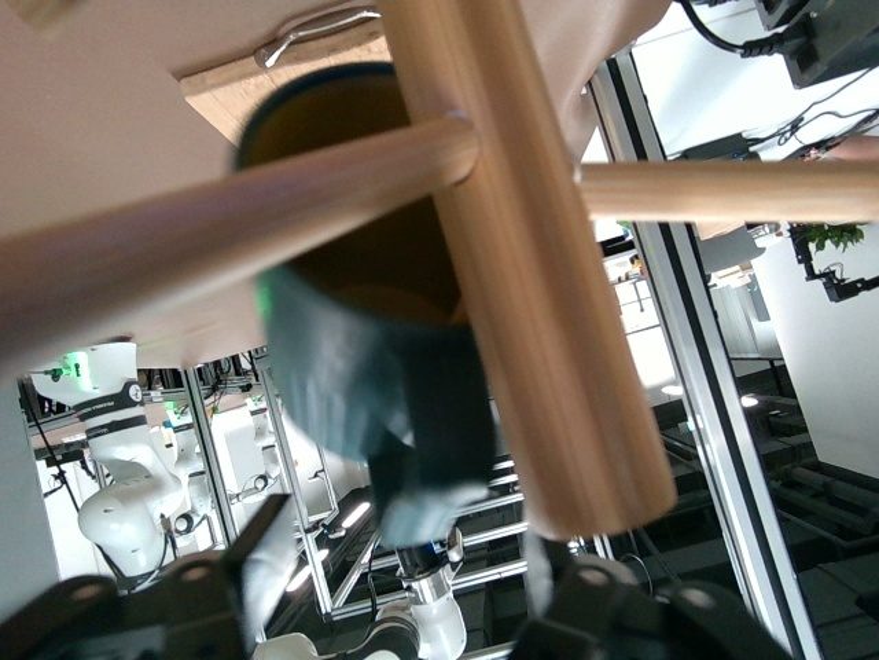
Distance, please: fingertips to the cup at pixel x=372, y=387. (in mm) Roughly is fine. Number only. 69
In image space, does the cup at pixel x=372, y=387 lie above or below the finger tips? above
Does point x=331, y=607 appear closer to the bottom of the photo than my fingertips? yes
